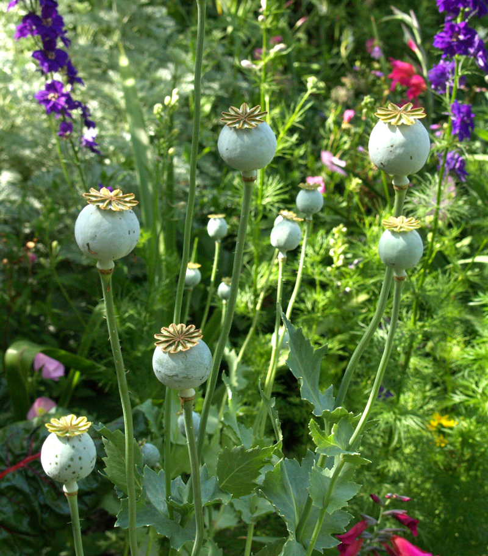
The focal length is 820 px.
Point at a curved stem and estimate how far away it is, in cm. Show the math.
Location: (229, 311)
Endpoints: (200, 455), (251, 182)
Size in pixels = sqrt((251 - 200)^2 + (455 - 182)^2) = 278 px
Actual size: about 19.8 cm
Distance = focal length * actual size / size in pixels = 820 * 19.8 / 278 = 58.4 cm
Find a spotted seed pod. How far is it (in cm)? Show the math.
Location: (107, 225)
Endpoints: (102, 260), (112, 191)
Size in pixels = sqrt((112 - 102)^2 + (260 - 191)^2) = 70 px
Actual size: about 4.5 cm
Distance = focal length * actual size / size in pixels = 820 * 4.5 / 70 = 52.7 cm
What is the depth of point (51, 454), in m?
0.59
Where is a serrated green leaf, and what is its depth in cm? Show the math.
Location: (307, 369)
Endpoints: (283, 314), (323, 411)
Size in pixels = sqrt((323 - 283)^2 + (411 - 314)^2) = 105 px
Actual size: about 8.4 cm
Distance = focal length * actual size / size in pixels = 820 * 8.4 / 105 = 65.6 cm
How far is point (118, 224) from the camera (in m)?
0.53
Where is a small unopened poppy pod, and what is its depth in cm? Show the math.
Location: (399, 140)
Endpoints: (398, 175), (401, 106)
Size in pixels = sqrt((401 - 398)^2 + (175 - 106)^2) = 69 px
Actual size: about 4.7 cm
Distance = focal length * actual size / size in pixels = 820 * 4.7 / 69 = 55.9 cm
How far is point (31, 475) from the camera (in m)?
0.99
